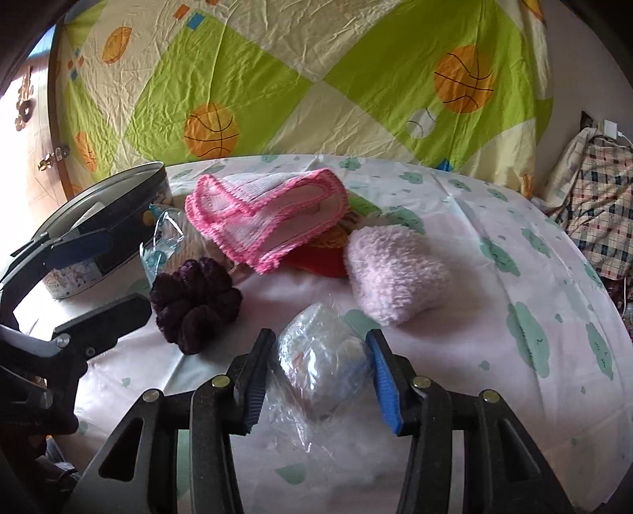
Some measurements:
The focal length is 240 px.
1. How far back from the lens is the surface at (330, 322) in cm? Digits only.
10.7
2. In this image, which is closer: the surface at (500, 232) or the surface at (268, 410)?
surface at (268, 410)
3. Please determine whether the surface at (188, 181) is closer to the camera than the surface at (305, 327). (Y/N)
N
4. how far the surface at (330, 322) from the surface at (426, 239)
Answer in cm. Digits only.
17.3
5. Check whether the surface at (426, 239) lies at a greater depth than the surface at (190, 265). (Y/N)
Y
